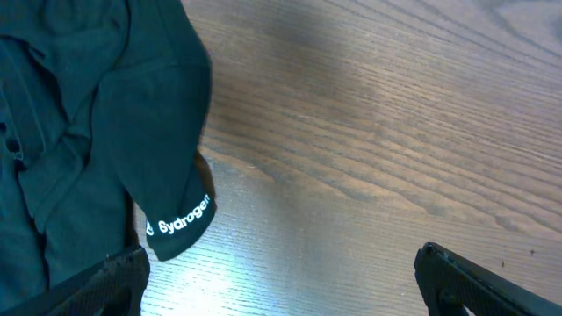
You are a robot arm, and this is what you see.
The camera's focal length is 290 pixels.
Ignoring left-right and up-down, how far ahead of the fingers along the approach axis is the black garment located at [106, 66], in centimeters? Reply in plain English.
Only counting the approach direction, the black garment located at [106, 66] is forward of the fingertip plane by 18.3 centimeters.
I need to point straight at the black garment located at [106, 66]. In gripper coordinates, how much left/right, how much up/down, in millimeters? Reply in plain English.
Aligning the claw with the black garment located at [106, 66] in the gripper frame takes 153 millimeters to the left and 36 millimeters up.
